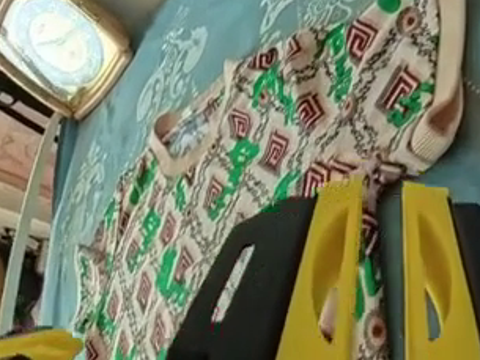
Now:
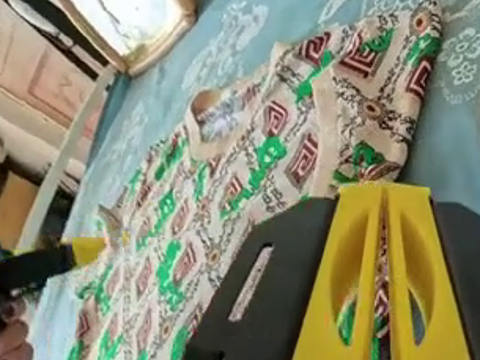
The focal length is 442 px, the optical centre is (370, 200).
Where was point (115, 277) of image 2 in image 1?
[114, 300]
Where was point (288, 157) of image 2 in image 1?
[261, 153]
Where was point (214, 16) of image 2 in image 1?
[152, 47]
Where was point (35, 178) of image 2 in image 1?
out of view
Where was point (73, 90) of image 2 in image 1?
[17, 147]
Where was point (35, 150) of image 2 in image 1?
out of view
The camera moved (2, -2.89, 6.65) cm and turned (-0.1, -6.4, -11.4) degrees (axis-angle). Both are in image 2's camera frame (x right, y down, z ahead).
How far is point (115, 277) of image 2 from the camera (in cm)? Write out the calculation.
Match in image 1: (114, 300)
Lens distortion: too large to triangulate
Estimated depth ~ 52.2 cm
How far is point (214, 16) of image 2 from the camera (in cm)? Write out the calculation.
Match in image 1: (152, 47)
Lens distortion: too large to triangulate
Estimated depth ~ 77.7 cm
